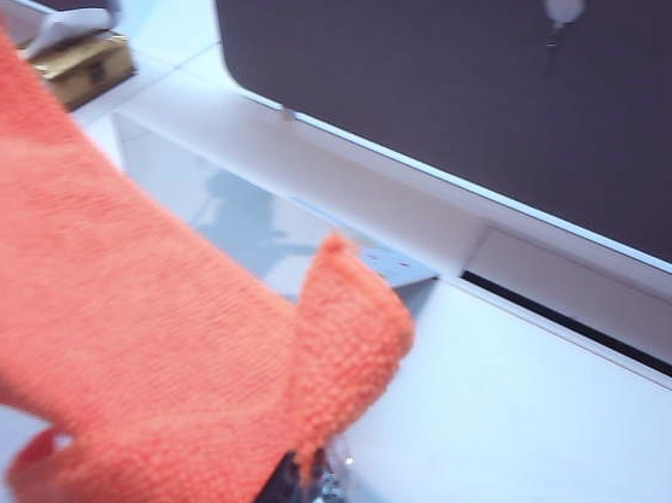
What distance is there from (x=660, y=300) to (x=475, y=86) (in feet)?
0.995

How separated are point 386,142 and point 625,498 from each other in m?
0.456

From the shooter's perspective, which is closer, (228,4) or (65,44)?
(228,4)

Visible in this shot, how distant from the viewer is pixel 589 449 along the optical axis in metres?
0.470

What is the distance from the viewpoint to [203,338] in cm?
17.5

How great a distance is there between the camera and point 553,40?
49.9 cm

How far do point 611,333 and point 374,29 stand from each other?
1.328 feet

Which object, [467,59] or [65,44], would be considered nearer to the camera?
[467,59]

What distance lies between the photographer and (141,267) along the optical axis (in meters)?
0.193

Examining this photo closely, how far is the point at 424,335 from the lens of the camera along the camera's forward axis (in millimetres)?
540

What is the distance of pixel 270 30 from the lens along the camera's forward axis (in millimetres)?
674

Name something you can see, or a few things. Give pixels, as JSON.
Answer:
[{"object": "mirror", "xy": [252, 218]}, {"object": "cloth", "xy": [148, 356]}]

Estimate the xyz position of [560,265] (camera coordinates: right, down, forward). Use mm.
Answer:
(252, 16, 606)

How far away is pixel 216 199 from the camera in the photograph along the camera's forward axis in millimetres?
360

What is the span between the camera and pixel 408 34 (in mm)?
575

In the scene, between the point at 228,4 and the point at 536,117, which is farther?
the point at 228,4

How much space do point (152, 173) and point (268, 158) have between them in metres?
0.332

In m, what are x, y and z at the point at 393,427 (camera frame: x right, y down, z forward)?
(0.051, 0.153, 0.478)
